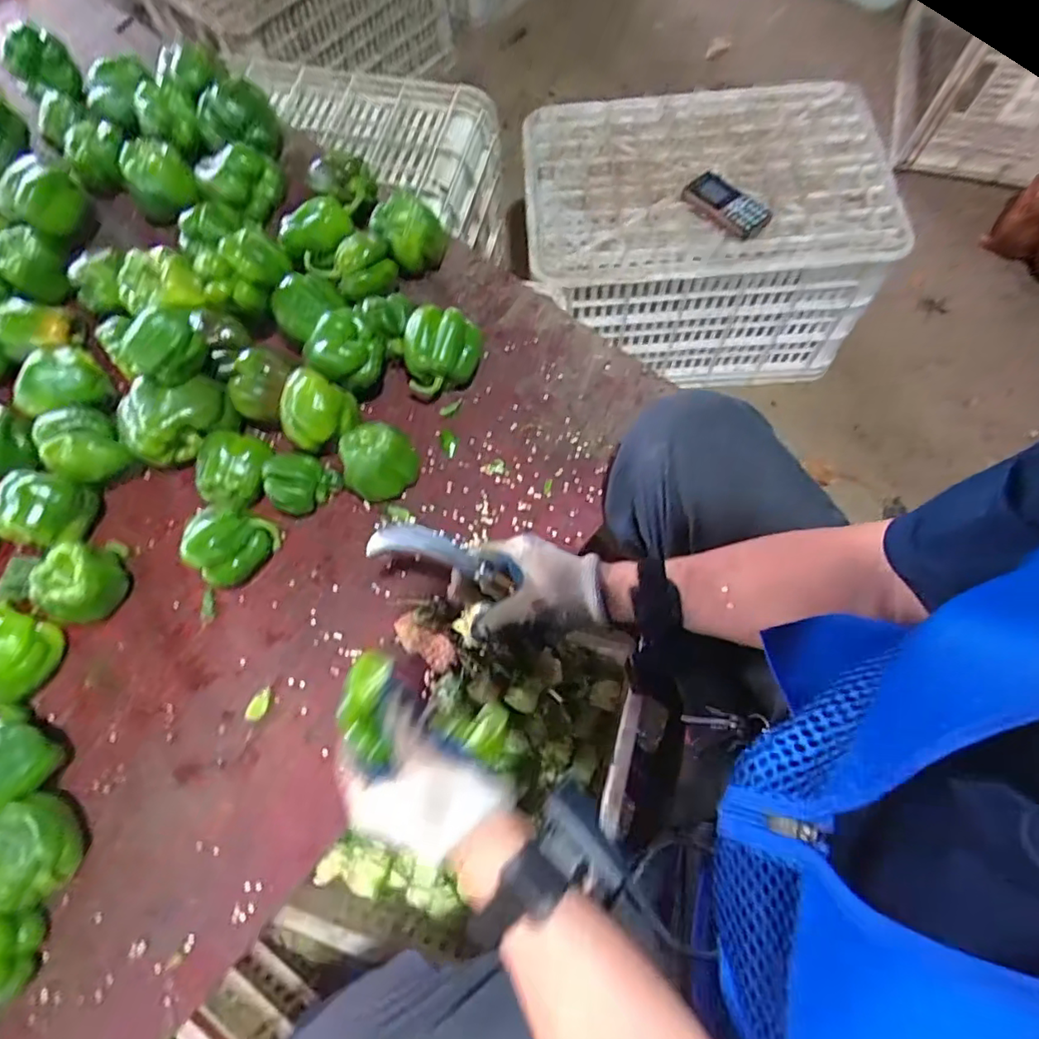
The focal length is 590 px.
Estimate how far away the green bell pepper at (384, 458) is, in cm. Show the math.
Edge pixels: (339, 459), (420, 459)
True span ≈ 8.4 cm
Apparent span = 420 - 339 = 81 px
Depth = focal length · true span / apparent span = 590 · 8.4 / 81 = 61.2 cm
